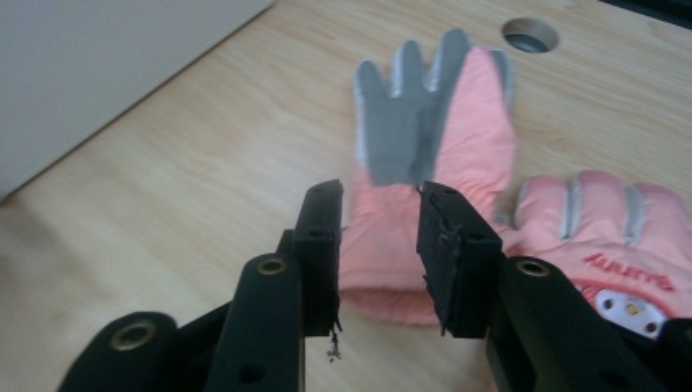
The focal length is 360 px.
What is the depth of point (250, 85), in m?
0.29
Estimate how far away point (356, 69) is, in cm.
26.4
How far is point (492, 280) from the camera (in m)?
0.07
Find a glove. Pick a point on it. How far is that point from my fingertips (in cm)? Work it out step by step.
Where the fingertips would meet: at (373, 216), depth ≈ 11.2 cm
Glove: at (436, 133), depth ≈ 21.1 cm
Forward = object depth − fingertip depth = 21.1 − 11.2 = 9.9 cm
Right of the fingertips ≈ 4.5 cm
Down from the fingertips ≈ -4.4 cm
Total distance = √(forward² + right² + down²) = √(9.9² + 4.5² + (-4.4)²) = 11.7 cm
